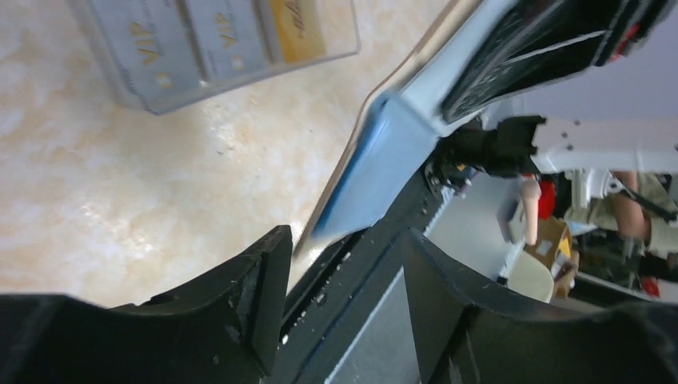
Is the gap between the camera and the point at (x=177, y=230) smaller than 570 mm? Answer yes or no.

Yes

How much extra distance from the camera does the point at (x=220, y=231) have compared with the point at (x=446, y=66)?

169 mm

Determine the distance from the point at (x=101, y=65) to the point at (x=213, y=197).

129 mm

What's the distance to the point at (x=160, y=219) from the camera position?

281 mm

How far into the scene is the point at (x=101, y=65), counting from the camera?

235 mm

